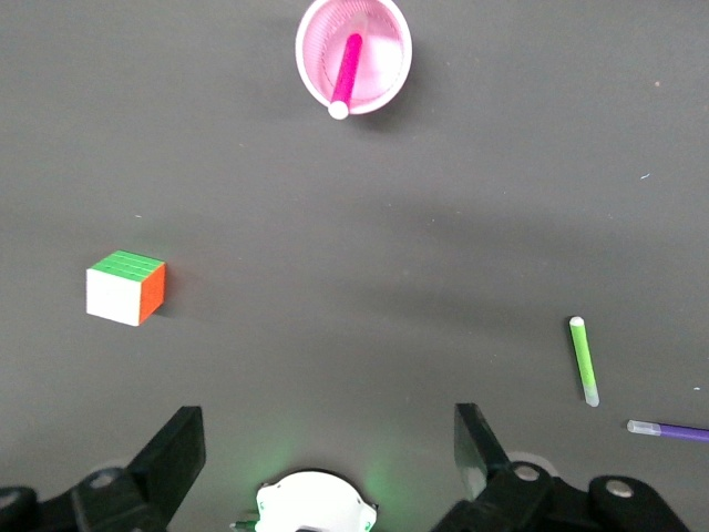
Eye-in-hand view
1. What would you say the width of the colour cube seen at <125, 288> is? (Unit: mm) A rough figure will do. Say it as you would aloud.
Eighty-nine millimetres.
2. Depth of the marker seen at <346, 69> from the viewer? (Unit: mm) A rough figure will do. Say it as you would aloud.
Three hundred thirty-five millimetres.
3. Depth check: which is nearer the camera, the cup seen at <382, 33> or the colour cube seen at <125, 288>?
The cup.
